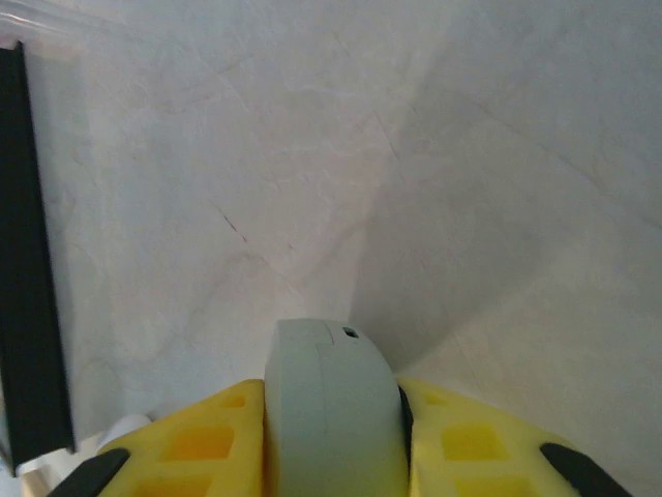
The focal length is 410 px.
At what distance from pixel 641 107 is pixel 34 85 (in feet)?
1.351

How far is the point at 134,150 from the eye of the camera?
215 mm

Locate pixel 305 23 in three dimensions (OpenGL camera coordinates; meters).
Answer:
(-0.006, 0.070, -0.125)

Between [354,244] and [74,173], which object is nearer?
[354,244]

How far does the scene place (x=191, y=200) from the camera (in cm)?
18.0

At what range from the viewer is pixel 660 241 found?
0.072 metres

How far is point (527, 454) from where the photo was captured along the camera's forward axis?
0.198 ft

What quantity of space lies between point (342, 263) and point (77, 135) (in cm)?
24.4

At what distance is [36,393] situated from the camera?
0.332 meters

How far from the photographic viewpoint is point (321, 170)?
0.127m

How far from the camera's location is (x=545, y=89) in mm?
83

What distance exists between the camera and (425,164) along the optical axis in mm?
102

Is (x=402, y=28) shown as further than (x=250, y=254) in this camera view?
No

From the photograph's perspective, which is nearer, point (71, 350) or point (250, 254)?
point (250, 254)

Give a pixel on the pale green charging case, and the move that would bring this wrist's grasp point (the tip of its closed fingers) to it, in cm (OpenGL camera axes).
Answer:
[331,405], offset (-0.1, 0.7, 1.9)

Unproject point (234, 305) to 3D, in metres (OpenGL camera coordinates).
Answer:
(-0.037, -0.023, -0.165)

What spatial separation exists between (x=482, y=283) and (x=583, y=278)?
2.1cm

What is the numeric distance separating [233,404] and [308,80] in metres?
0.097
